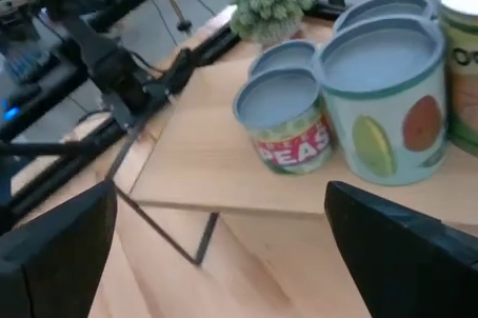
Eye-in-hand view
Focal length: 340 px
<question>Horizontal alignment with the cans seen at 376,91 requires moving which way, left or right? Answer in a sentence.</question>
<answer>To line up with the cans seen at 376,91, the gripper must shift right.</answer>
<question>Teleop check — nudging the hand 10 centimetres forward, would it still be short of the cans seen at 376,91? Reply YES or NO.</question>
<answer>NO.</answer>
